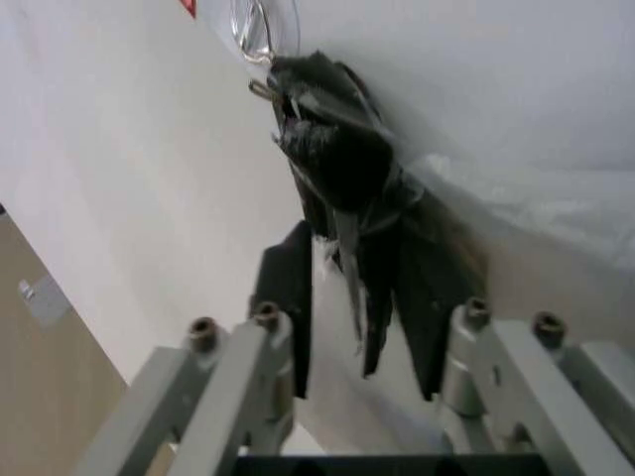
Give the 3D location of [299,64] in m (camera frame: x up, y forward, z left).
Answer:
(0.048, 0.117, 0.005)

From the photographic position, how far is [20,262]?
4.710 feet

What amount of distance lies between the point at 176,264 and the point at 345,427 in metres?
0.186

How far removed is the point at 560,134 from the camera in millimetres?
96

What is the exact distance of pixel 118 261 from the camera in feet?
1.298

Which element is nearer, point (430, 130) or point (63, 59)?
point (430, 130)

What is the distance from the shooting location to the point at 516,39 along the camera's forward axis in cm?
9.2

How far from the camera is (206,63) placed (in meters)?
0.169

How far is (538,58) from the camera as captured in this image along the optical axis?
0.091 meters

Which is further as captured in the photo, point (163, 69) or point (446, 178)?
point (163, 69)

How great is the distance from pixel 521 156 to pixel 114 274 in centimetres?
46.9

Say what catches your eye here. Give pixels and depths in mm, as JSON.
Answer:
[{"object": "bag", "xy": [516, 198], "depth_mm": 108}]

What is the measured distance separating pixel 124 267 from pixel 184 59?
11.27 inches

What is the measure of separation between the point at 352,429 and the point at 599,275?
0.177m

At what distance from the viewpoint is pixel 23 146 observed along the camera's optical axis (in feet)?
1.411

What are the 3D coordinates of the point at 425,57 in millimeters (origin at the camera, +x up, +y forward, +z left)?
(47, 109, -38)

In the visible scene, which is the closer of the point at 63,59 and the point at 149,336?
the point at 63,59

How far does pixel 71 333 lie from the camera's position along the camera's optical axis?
1.536 m
